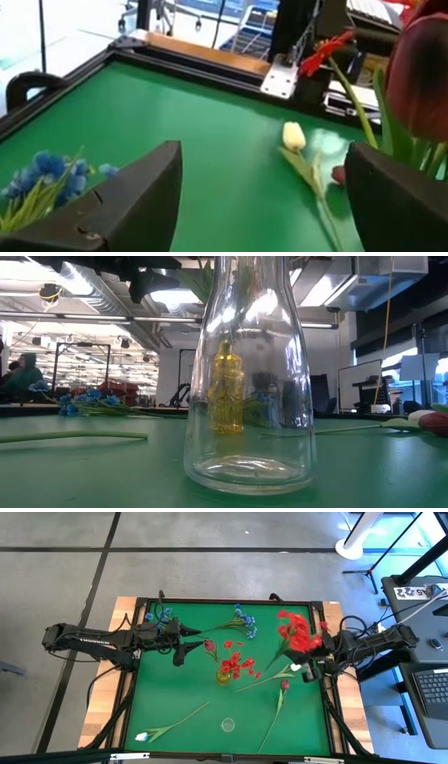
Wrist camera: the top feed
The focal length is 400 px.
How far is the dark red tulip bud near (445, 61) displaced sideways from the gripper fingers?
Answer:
My estimate is 46 mm to the right.
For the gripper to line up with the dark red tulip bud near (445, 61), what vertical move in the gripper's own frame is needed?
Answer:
Estimate: 27 mm up.
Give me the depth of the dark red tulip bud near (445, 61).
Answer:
Its depth is about 104 mm.
